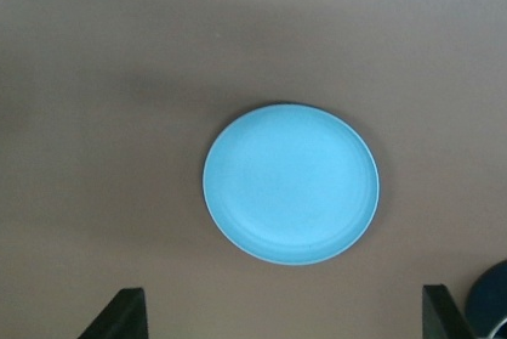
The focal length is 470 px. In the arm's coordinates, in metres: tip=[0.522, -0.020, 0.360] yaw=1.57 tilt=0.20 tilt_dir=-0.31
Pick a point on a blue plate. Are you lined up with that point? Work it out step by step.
Blue plate: pixel (289, 182)
Spot straight below the gripper: (324, 73)
Error right in the image ≈ -0.042 m
Error up in the image ≈ -0.130 m
Image right, in the arm's axes = (cos(yaw), sin(yaw)) = (cos(1.57), sin(1.57)) = (0.001, 1.000)
Image up, in the arm's axes = (-sin(yaw), cos(yaw)) = (-1.000, 0.001)
Move = error right × image right + error up × image up = -0.042 × (0.001, 1.000) + (-0.130) × (-1.000, 0.001) = (0.130, -0.042) m
Target = tip + move = (0.522, -0.020) + (0.130, -0.042) = (0.652, -0.062) m
Distance to move = √(0.130² + (-0.042)²) = 0.137 m
Lined up (within 0.02 m)? 0.137 ≥ 0.02, so no
